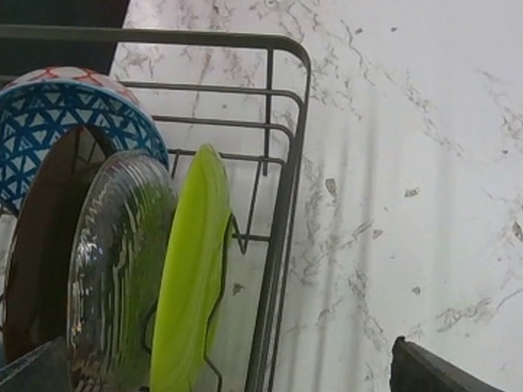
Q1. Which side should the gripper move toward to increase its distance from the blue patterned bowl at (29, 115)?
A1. right

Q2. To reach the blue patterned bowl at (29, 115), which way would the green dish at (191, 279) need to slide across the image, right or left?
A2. left

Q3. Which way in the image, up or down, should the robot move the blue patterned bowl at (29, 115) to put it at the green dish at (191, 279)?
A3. down

